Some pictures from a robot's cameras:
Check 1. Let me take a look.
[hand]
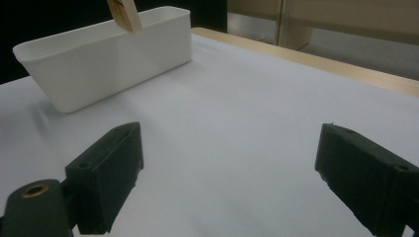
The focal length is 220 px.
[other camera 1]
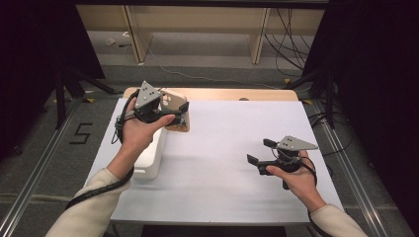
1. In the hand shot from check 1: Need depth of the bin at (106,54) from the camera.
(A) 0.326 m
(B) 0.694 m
A
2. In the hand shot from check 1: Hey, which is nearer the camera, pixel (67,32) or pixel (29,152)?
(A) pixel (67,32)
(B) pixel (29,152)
B
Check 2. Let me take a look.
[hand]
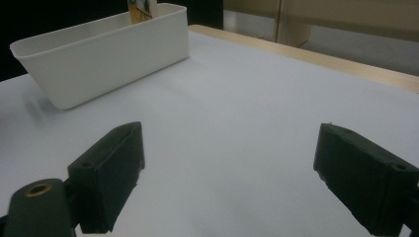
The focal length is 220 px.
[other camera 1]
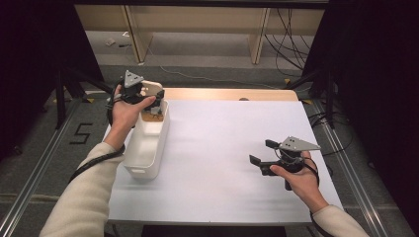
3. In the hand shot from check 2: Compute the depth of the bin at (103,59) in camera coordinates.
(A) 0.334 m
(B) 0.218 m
A
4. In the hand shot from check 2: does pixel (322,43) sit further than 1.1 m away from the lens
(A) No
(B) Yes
B
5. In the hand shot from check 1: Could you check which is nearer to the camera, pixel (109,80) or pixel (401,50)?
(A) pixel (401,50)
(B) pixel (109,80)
B
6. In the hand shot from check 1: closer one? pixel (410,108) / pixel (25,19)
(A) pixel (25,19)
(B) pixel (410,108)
B
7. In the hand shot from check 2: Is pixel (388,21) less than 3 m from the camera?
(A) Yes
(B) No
A
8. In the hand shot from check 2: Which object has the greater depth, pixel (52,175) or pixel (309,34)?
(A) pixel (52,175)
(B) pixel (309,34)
B
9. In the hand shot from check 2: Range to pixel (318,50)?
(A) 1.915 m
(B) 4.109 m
A
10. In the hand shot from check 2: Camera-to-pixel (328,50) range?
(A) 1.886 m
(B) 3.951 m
A
